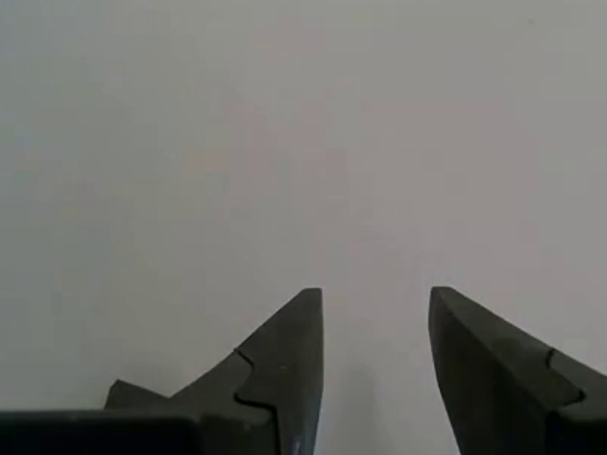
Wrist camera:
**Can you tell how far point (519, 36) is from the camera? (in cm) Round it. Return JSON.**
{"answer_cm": 20}

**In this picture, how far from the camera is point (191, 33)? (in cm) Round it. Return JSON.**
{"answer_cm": 19}

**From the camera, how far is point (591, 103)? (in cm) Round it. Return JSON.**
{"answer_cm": 19}

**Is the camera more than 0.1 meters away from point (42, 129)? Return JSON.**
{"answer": true}

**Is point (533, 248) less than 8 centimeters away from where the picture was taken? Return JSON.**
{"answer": false}

